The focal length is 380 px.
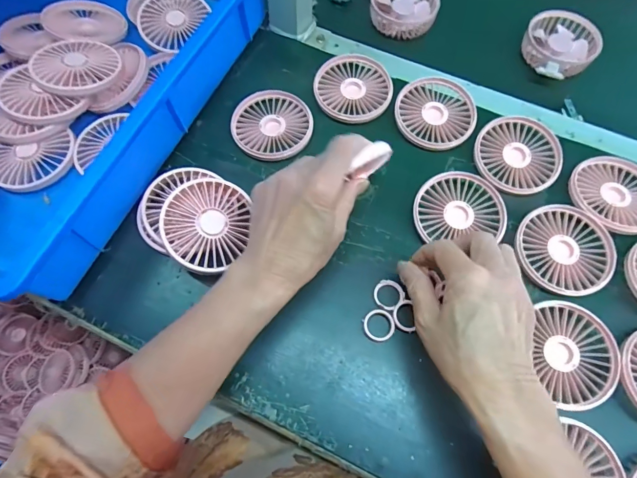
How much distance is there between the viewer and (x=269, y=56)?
18.69 inches

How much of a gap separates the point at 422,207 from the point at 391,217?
0.03m

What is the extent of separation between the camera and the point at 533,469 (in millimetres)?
233

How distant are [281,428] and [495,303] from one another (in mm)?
199

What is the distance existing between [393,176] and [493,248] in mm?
149

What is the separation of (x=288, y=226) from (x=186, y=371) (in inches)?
4.92

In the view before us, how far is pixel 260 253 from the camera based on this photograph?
29.2 cm

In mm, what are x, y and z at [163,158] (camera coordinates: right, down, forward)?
(-160, -83, 396)

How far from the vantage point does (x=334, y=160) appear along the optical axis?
28.8 centimetres

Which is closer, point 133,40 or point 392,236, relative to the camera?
point 392,236

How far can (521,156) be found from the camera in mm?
408

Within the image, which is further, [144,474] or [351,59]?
[351,59]

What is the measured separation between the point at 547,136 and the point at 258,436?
44.4 cm

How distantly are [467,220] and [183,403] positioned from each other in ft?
0.98

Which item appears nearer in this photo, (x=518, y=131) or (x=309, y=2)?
(x=518, y=131)

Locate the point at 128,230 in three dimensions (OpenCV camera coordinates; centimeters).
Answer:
(-18.8, -0.8, 37.9)

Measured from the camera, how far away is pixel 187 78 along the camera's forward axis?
377mm

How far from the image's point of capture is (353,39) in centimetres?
50.6

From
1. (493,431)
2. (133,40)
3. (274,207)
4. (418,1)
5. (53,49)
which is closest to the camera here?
(493,431)

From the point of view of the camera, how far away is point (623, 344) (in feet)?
1.10

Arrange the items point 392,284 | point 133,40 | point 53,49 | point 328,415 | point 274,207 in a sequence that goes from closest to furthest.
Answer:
point 274,207 < point 328,415 < point 392,284 < point 53,49 < point 133,40

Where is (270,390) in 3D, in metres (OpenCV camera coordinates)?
(-0.041, 0.130, 0.330)

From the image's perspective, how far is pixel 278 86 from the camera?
45.4 centimetres
